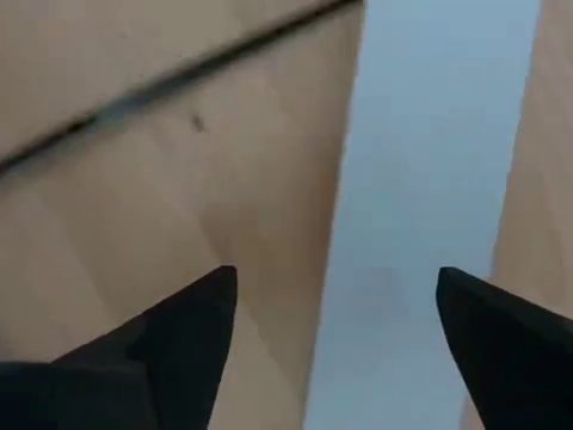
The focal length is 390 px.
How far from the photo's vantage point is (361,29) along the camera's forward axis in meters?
0.127

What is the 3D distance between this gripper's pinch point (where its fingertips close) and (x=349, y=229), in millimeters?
25

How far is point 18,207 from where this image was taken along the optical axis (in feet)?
0.464

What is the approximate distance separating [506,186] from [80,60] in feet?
0.498

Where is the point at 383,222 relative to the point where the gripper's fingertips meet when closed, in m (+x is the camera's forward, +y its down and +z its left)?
(0.018, -0.016, -0.017)

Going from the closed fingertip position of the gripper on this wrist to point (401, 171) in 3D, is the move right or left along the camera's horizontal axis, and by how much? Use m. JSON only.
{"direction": "right", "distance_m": 0.022}

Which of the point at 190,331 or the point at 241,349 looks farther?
the point at 241,349

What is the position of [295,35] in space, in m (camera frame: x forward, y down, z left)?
(0.129, -0.060, -0.003)

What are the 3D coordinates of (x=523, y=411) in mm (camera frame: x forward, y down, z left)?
(68, 36, -43)

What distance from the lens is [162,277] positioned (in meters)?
0.137

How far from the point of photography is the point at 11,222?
0.142m

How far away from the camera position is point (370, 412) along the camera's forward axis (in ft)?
0.430

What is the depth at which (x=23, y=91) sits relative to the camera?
0.140 m

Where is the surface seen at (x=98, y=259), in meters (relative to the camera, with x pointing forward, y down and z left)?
(0.139, 0.016, 0.066)

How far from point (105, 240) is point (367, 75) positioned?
0.346ft

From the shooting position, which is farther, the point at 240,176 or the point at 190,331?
the point at 240,176

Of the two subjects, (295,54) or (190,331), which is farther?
(295,54)

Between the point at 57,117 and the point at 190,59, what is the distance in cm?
5.2

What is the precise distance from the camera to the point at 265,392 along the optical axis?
13.5 centimetres

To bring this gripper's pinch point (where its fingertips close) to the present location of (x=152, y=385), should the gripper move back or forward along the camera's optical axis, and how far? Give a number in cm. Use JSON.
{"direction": "back", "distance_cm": 4.7}

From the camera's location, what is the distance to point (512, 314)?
0.072m

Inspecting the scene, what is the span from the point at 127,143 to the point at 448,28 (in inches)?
4.43

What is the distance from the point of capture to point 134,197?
13.7 cm

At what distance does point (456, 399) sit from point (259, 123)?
4.51 inches

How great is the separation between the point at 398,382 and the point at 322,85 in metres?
0.104
